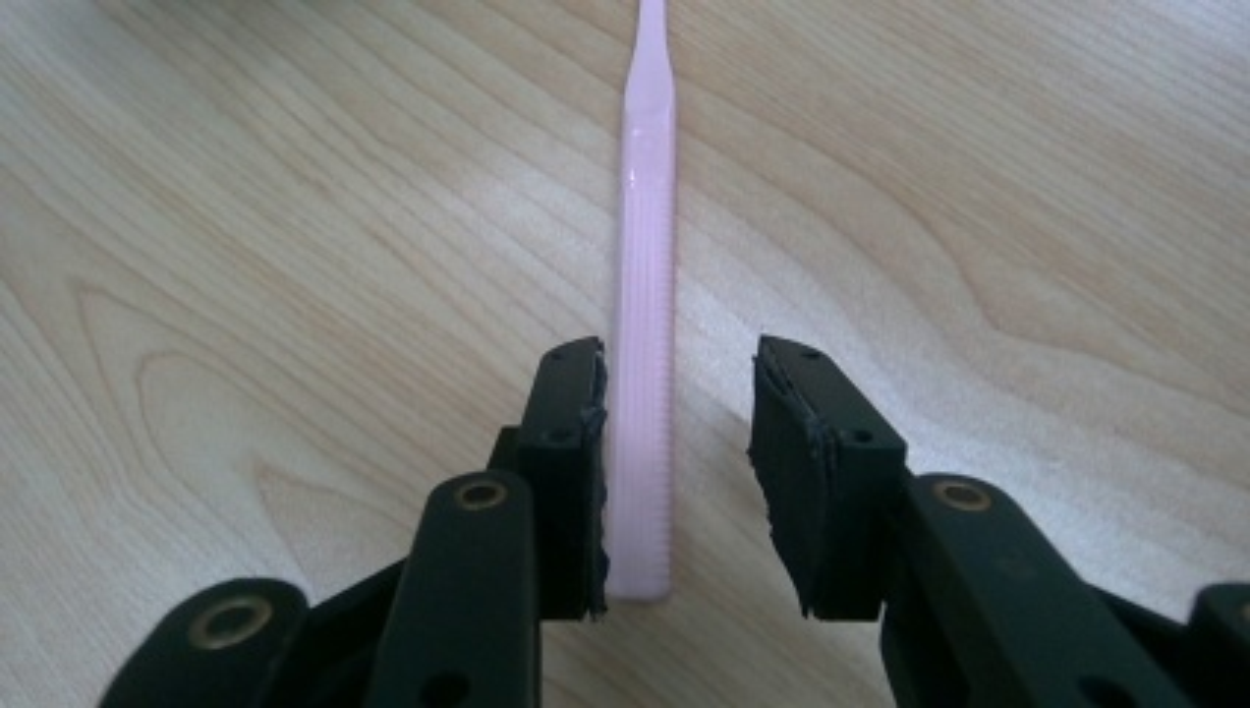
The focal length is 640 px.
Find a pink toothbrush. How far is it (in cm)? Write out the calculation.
Pixel: (641, 379)
Edges: (618, 300), (671, 301)
Size in pixels = √((671 - 618)² + (301 - 300)²) = 53 px
Physical size ≈ 1.2 cm
Distance from the camera = focal length · physical size / size in pixels = 640 · 1.2 / 53 = 14.5 cm
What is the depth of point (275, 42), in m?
0.171
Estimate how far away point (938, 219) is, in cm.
13.9
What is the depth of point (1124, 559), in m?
0.118
